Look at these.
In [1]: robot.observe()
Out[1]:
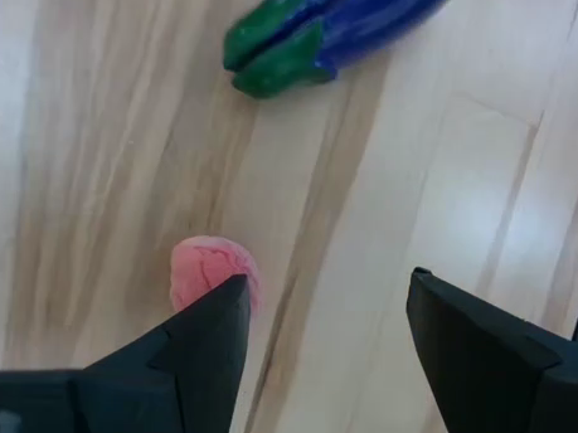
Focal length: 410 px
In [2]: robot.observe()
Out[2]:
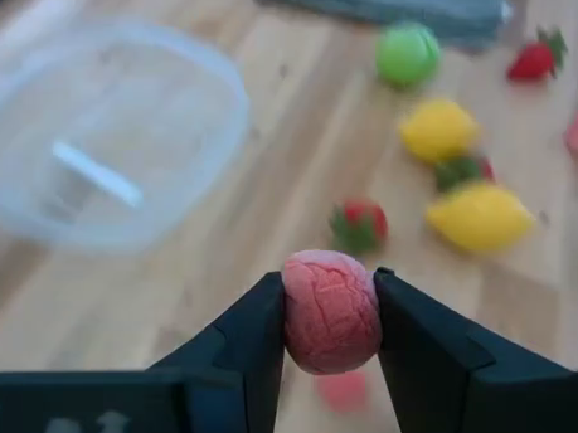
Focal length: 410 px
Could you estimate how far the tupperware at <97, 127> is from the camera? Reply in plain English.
It's 31.3cm away.
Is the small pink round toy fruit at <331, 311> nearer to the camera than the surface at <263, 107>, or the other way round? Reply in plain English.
The small pink round toy fruit at <331, 311> sits closer.
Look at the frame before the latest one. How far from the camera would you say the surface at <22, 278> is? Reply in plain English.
11.5cm.
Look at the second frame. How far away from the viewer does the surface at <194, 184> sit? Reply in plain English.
That's 28.9cm.
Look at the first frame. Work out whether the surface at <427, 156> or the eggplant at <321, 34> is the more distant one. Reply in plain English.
The more distant is the surface at <427, 156>.
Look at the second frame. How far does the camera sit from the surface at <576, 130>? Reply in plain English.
Depth: 30.4cm.
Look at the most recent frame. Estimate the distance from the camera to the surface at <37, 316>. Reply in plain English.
It's about 24.0cm away.
